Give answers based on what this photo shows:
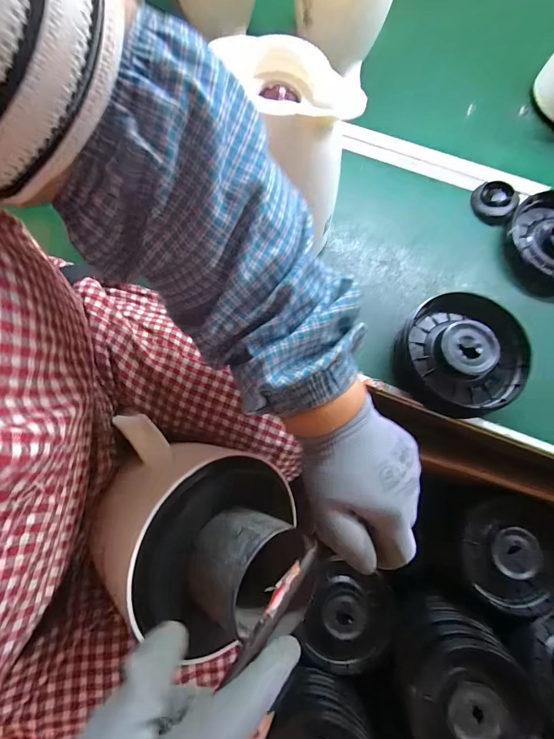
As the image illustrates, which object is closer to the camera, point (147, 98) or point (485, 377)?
point (147, 98)

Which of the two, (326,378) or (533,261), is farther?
(533,261)

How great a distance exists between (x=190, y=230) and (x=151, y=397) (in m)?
0.194

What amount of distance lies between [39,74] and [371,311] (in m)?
0.406

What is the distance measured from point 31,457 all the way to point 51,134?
134 millimetres

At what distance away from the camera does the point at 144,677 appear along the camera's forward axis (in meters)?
0.178

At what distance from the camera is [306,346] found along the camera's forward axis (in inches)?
8.46

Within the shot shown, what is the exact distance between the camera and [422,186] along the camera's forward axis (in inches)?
20.60

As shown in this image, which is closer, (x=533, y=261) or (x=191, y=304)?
(x=191, y=304)

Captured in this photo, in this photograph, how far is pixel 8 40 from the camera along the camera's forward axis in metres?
0.120

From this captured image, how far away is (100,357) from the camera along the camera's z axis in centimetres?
32.5

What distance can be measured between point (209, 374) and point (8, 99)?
23.6cm

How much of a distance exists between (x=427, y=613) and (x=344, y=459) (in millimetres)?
375

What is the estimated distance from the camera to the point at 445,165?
530mm

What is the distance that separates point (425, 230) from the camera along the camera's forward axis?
0.505 metres

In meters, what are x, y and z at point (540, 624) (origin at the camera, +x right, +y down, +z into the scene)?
(0.331, 0.319, 0.460)

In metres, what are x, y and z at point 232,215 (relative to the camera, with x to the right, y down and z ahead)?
(-0.022, -0.076, 0.182)

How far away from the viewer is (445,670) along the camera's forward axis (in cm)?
43.3

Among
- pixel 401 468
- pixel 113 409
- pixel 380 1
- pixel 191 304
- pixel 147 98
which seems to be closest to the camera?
pixel 147 98

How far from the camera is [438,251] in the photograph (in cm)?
49.9

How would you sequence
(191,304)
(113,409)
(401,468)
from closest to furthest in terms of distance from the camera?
(191,304) → (401,468) → (113,409)

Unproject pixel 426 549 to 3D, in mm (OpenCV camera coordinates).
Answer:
(207, 250, 510)

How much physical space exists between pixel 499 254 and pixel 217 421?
440mm
